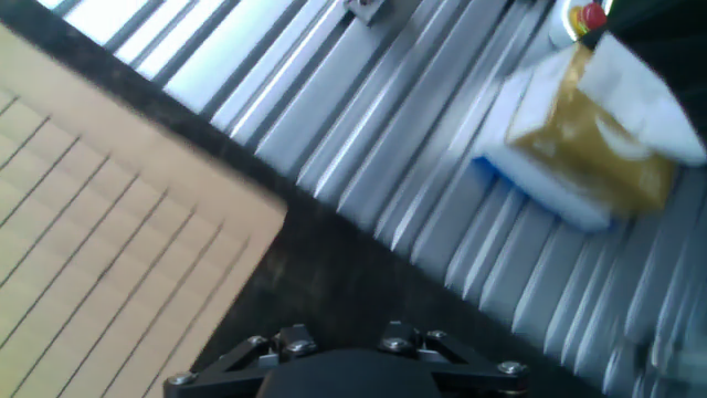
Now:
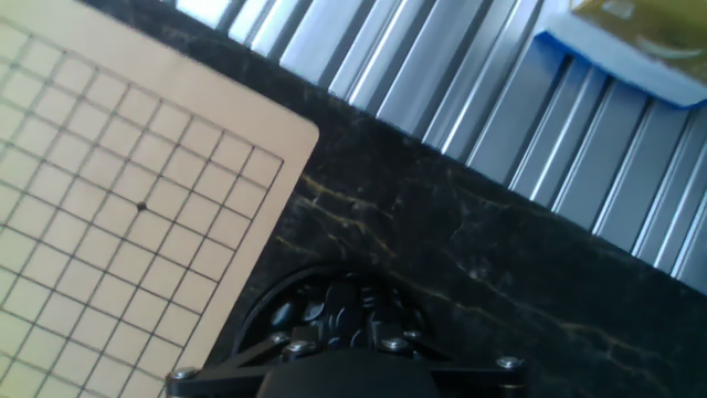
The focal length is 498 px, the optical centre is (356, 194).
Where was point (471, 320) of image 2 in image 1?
out of view
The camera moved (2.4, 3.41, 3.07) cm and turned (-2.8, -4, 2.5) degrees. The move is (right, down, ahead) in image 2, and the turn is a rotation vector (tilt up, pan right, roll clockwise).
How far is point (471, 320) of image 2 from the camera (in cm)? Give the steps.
Match in image 1: out of view, so can't triangulate
Estimated depth: about 37.4 cm
